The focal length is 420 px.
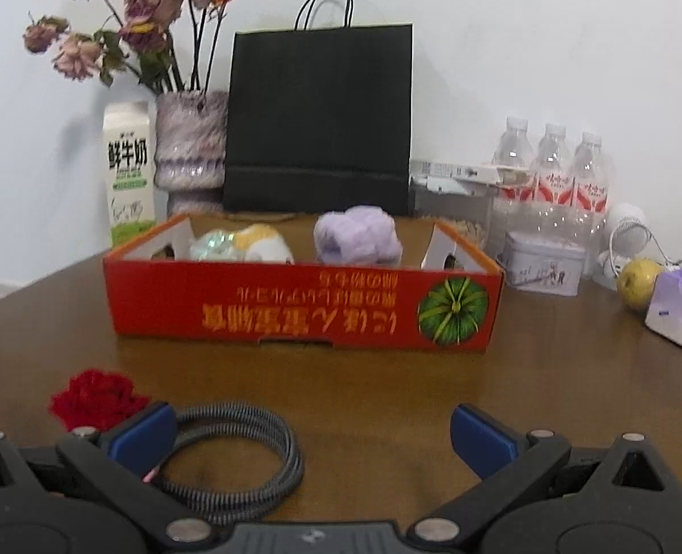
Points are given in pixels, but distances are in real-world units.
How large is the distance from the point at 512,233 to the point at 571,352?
0.233m

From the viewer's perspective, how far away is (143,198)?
562 millimetres

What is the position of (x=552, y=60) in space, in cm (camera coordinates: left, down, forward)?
(-32.8, -33.6, 53.0)

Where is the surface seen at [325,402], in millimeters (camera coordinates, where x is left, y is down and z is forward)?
(10, 80, 262)

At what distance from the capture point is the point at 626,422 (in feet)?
0.782

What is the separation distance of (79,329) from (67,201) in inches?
22.69

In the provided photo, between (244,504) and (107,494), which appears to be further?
(244,504)

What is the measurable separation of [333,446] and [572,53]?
0.648 metres

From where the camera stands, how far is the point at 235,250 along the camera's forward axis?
419 mm

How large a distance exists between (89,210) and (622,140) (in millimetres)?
986

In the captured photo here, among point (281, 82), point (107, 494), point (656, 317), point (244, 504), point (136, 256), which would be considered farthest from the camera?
point (281, 82)

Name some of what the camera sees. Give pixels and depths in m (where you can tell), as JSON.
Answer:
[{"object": "coiled cable", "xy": [252, 465]}, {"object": "purple plush", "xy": [357, 236], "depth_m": 0.338}, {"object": "yellow-white toy", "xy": [252, 243], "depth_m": 0.455}]

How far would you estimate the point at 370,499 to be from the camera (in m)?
0.183

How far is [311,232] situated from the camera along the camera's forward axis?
1.725ft

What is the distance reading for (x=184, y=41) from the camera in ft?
2.012

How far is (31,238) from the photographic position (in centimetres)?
80.2

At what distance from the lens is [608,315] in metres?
0.434

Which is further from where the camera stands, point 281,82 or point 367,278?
point 281,82
